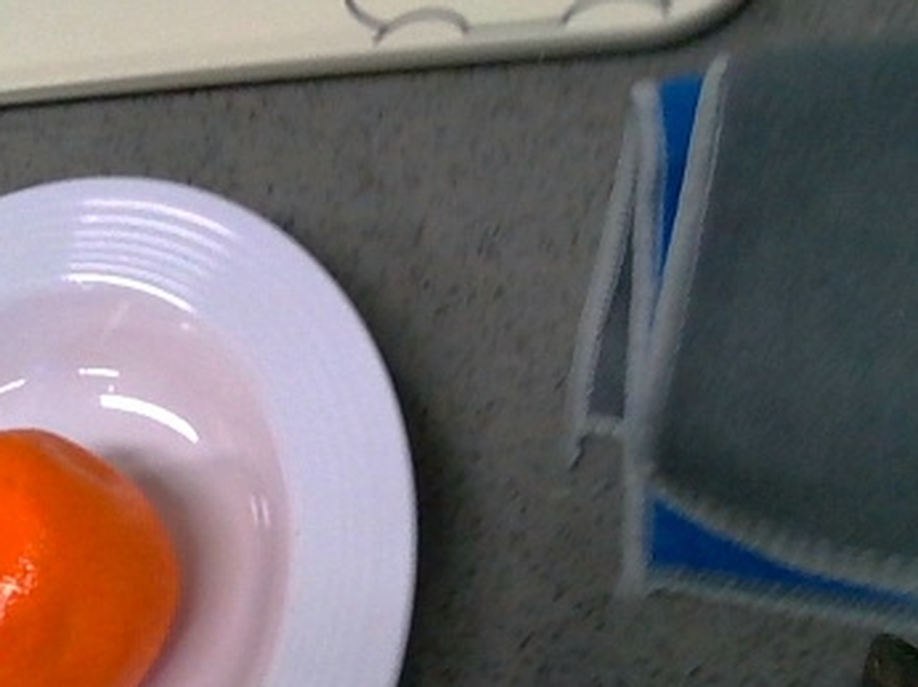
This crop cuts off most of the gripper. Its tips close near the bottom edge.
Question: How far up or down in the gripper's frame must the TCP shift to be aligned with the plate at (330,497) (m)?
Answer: 0.06 meters down

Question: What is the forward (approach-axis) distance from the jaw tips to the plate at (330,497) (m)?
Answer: approx. 0.12 meters

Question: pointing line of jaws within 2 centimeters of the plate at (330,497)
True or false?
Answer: false

